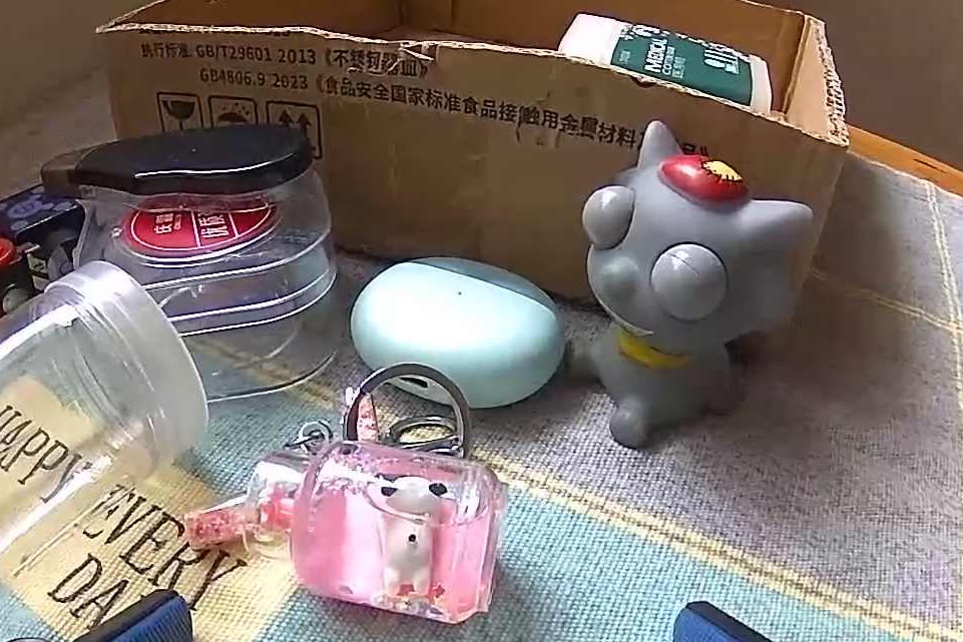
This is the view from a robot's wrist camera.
Which is nearer in depth, the pink bottle keychain or the mint oval case?
A: the pink bottle keychain
B: the mint oval case
Answer:
A
Estimate the physical length of the mint oval case from the picture.
A: 14 mm
B: 60 mm
C: 29 mm
Answer:
B
Which is farther from the spot the photo was taken from, the grey big-eyed figurine or the black lid?
A: the grey big-eyed figurine
B: the black lid
Answer:
B
Need depth of the cardboard box from the camera.
A: 203 mm
B: 709 mm
C: 308 mm
D: 467 mm
Answer:
A
